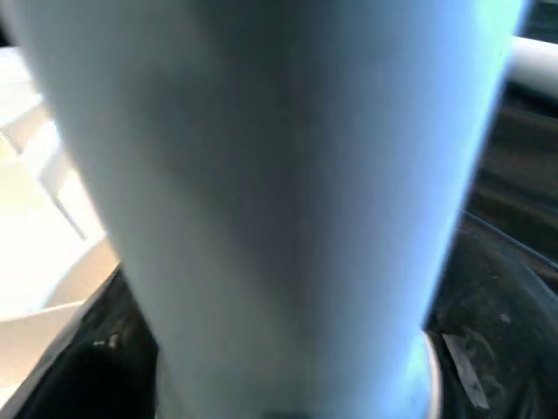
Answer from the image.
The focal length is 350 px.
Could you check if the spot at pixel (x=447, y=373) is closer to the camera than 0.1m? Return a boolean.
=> True
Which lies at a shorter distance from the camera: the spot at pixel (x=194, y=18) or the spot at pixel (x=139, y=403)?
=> The spot at pixel (x=194, y=18)
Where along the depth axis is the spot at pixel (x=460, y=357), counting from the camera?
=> Around 0.063m
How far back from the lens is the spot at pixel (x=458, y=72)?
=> Around 0.046m
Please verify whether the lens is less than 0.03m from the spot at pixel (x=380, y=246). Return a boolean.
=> False
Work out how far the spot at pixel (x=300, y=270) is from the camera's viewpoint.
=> Around 0.046m
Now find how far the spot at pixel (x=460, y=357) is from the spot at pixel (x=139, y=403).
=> Around 0.058m
